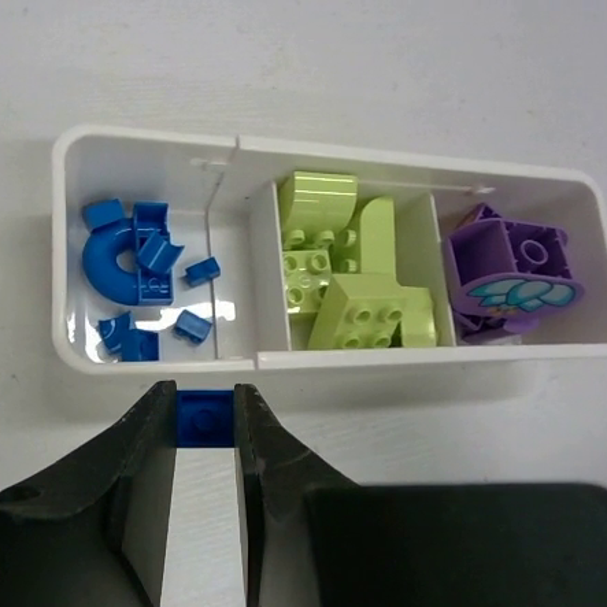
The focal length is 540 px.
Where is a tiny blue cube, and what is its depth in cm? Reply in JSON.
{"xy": [204, 419], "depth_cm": 14.5}
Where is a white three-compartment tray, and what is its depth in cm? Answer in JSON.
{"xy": [369, 359], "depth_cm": 21.9}
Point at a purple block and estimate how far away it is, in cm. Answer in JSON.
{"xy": [509, 267], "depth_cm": 23.8}
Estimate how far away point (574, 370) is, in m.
0.330
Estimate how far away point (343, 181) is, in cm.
24.4
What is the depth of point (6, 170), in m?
0.255
